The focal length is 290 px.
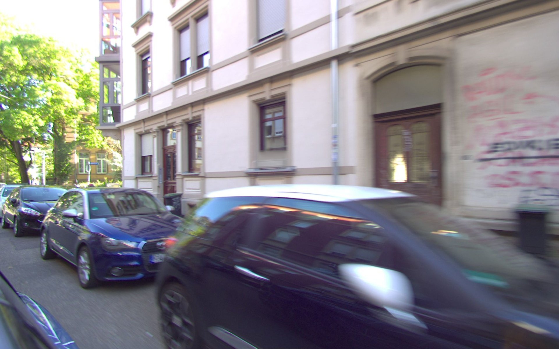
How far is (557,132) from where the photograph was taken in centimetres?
405

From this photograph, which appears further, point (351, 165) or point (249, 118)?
point (249, 118)

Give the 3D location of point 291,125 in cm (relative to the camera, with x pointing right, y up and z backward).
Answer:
(40, 114, -704)

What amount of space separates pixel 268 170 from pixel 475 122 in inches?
187

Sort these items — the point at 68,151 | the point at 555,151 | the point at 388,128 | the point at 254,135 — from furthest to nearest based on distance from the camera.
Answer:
the point at 68,151 → the point at 254,135 → the point at 388,128 → the point at 555,151

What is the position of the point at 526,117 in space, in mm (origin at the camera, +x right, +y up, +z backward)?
(3666, 795, -4237)

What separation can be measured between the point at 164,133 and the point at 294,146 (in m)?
6.72

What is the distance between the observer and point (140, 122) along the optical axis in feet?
39.7

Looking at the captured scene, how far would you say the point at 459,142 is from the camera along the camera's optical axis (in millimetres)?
4746

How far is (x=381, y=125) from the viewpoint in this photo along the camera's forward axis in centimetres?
572

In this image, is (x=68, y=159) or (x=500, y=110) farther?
(x=68, y=159)

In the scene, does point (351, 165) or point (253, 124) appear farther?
point (253, 124)

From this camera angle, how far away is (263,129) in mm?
8113

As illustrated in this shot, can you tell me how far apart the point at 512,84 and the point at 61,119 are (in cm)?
3671

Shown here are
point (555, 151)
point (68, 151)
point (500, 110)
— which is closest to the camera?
point (555, 151)

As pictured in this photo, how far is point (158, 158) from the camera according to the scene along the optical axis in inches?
456

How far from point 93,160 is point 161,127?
38284 mm

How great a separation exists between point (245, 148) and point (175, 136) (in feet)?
12.1

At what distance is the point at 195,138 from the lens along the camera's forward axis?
10226 mm

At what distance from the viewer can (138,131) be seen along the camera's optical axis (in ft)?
41.5

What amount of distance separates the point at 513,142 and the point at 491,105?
0.64m

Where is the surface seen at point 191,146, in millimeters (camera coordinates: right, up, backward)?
(-3044, 946, -10578)

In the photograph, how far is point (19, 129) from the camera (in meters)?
27.4
